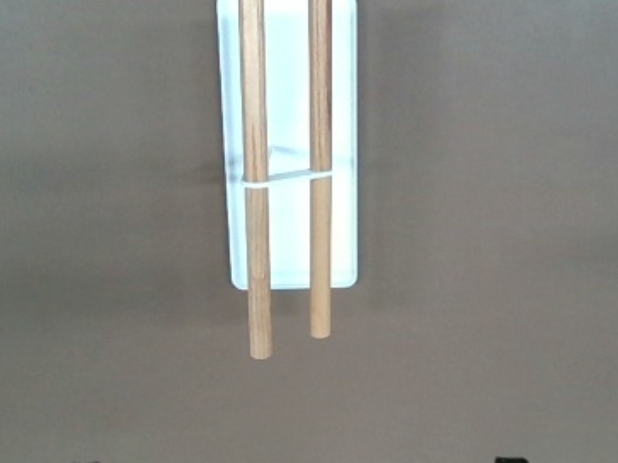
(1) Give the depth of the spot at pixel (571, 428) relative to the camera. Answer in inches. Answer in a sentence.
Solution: Seen from the camera, the spot at pixel (571, 428) lies at a depth of 24 in.
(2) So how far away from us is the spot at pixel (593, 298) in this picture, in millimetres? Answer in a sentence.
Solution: The spot at pixel (593, 298) is at a depth of 578 mm.
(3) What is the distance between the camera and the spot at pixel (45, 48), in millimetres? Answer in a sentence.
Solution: Looking through the camera, the spot at pixel (45, 48) is about 512 mm away.
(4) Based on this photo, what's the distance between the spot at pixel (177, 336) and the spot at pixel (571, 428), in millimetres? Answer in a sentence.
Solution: The distance from the spot at pixel (177, 336) to the spot at pixel (571, 428) is 376 mm.
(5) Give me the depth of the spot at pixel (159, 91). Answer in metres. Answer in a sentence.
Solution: In this image, the depth of the spot at pixel (159, 91) is roughly 0.52 m.
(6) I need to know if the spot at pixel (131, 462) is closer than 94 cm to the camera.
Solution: Yep
